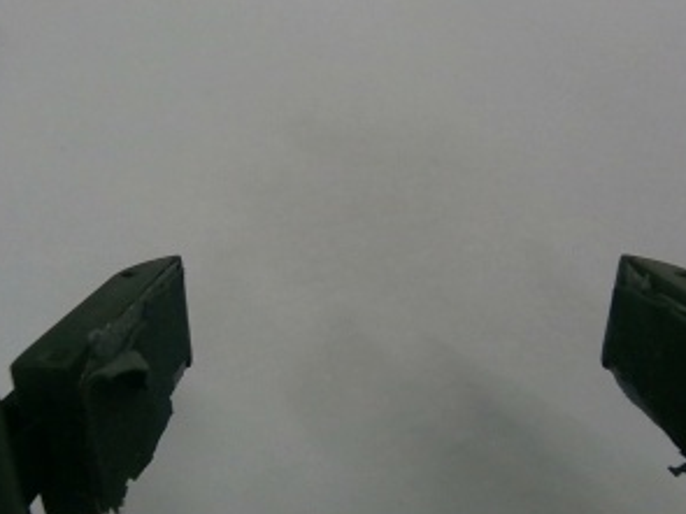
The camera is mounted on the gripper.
**Estimate the distance between the camera and the spot at pixel (389,154). (Unit: centimeters) Answer in a sentence.**
It's 17 centimeters away.

**Straight-line distance, the spot at pixel (54,384) to the spot at pixel (642,47) in centimeters? Tell me briefly.**
Around 23 centimeters, point to point.

**What is the depth value of the spot at pixel (549,22) in centimeters? Tell me briefly.**
20 centimeters.

**Which sits further from the lens, the spot at pixel (54,384) or the spot at pixel (642,47)? Tell me briefly.**
the spot at pixel (642,47)

**Identify whichever of the spot at pixel (368,82) and the spot at pixel (398,308) lies farther from the camera. Tell me briefly.**
The spot at pixel (368,82).

**In the actual world, the spot at pixel (398,308) is how far from the spot at pixel (389,154) in centimeters? Answer in a sentence.**
They're about 6 centimeters apart.

